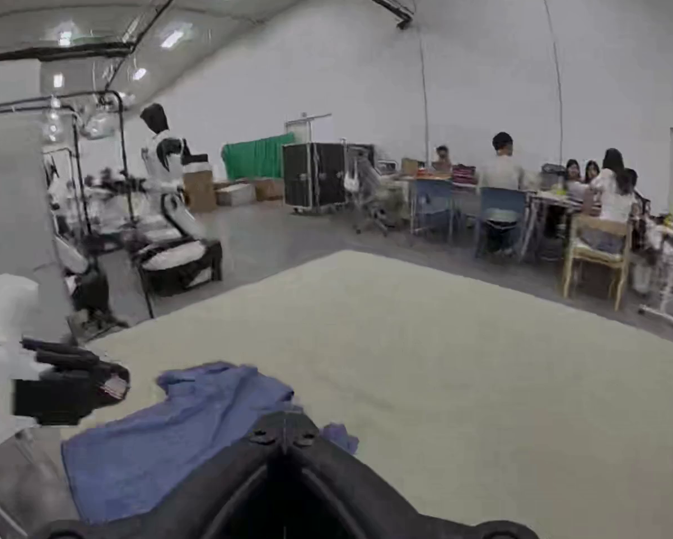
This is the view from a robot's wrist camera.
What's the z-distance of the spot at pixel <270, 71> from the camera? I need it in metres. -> 7.67 metres
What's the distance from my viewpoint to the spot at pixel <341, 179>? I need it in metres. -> 5.75 metres
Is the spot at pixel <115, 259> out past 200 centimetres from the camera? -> yes
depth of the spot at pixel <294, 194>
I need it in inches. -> 216 inches
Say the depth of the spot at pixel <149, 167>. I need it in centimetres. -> 206 centimetres
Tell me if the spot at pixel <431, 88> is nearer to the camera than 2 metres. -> no
